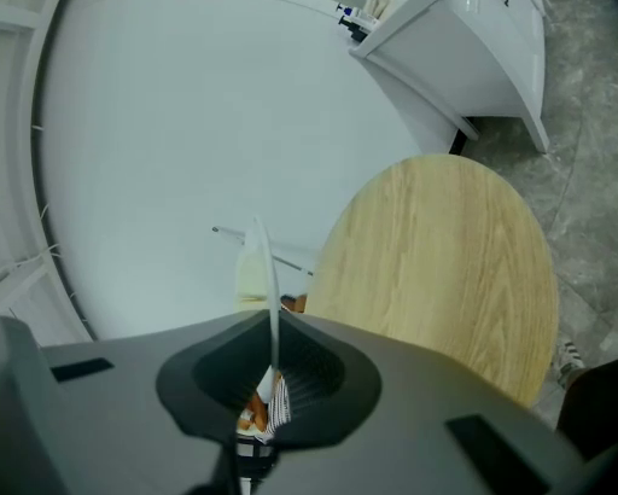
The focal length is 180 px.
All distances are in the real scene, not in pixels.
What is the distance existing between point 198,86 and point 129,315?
1.898 meters

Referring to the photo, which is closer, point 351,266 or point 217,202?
point 351,266

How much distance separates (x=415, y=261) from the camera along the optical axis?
0.874ft

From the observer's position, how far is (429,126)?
73.6cm

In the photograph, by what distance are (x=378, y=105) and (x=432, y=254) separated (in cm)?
77.4

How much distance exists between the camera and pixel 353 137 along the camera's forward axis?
0.726 m

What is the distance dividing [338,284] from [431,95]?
941 mm

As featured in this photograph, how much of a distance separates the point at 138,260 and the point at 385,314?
1362 mm

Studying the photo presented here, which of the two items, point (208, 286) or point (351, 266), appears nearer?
point (351, 266)

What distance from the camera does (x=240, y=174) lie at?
0.740 m

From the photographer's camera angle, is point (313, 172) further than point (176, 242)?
No

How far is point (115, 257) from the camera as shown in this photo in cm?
85.3

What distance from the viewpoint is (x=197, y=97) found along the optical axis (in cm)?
52.3

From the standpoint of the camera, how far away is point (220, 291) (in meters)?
1.094

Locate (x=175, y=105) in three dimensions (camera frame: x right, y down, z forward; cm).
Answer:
(-56.4, -61.1, 51.7)

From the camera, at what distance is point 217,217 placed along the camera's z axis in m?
0.832

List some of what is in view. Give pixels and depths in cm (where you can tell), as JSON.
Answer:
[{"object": "white plate", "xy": [267, 279]}, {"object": "round wooden table", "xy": [439, 269], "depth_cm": 22.2}]

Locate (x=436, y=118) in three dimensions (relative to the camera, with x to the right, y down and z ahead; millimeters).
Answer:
(676, -618, 718)
